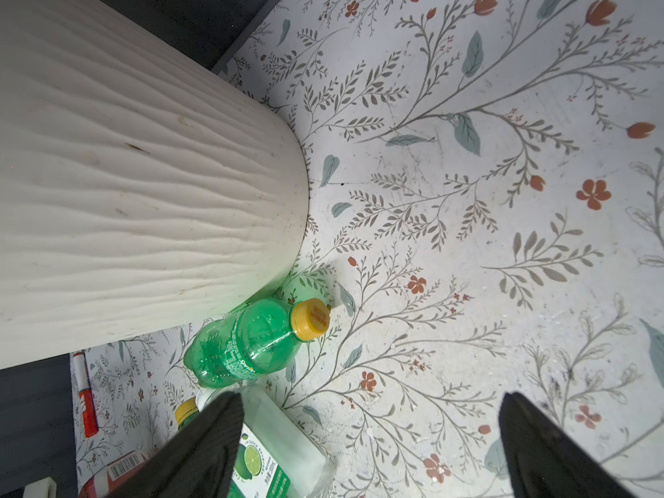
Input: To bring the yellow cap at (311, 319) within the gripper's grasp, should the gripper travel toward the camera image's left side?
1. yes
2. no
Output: 1
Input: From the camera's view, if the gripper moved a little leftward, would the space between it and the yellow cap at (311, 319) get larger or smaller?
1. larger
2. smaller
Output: 2
